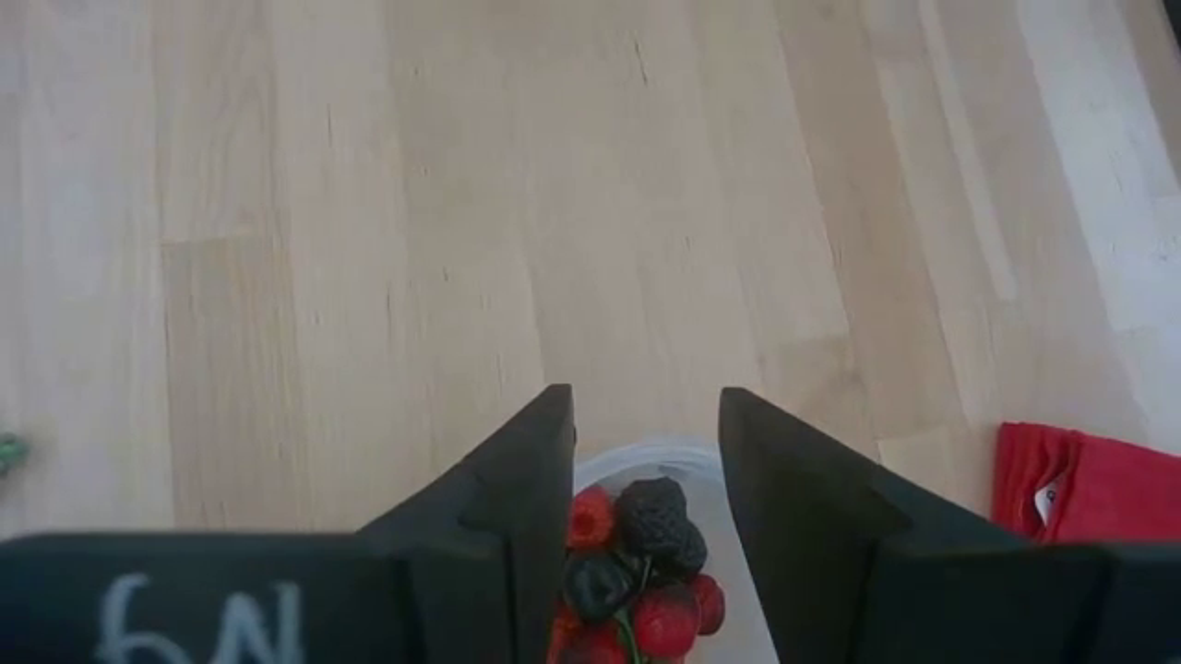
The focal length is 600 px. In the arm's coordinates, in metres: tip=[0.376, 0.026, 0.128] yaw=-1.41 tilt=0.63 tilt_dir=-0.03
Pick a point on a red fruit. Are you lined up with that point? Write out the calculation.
Red fruit: at (667, 611)
Spot straight below the gripper: (572, 461)
Gap right in the picture ≈ 0.028 m
Gap up in the picture ≈ -0.049 m
Picture right, in the arm's axes = (cos(yaw), sin(yaw)) = (cos(-1.41), sin(-1.41)) = (0.160, -0.987)
Picture up, in the arm's axes = (-sin(yaw), cos(yaw)) = (0.987, 0.160)
Move = gap right * picture right + gap up * picture up = 0.028 * (0.160, -0.987) + (-0.049) * (0.987, 0.160) = (-0.044, -0.035) m
Goal = tip + move = (0.376, 0.026) + (-0.044, -0.035) = (0.332, -0.009) m
Distance to move = sqrt((-0.044)^2 + (-0.035)^2) = 0.056 m
Lined up (within 0.02 m)? 0.056 >= 0.02, so no
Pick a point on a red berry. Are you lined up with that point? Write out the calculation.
Red berry: at (593, 515)
Spot straight below the gripper: (572, 461)
Gap right in the picture ≈ 0.004 m
Gap up in the picture ≈ -0.020 m
Picture right, in the arm's axes = (cos(yaw), sin(yaw)) = (cos(-1.41), sin(-1.41)) = (0.160, -0.987)
Picture up, in the arm's axes = (-sin(yaw), cos(yaw)) = (0.987, 0.160)
Move = gap right * picture right + gap up * picture up = 0.004 * (0.160, -0.987) + (-0.020) * (0.987, 0.160) = (-0.019, -0.007) m
Goal = tip + move = (0.376, 0.026) + (-0.019, -0.007) = (0.357, 0.019) m
Distance to move = sqrt((-0.019)^2 + (-0.007)^2) = 0.02025 m
Lined up (within 0.02 m)? 0.02025 >= 0.02, so no
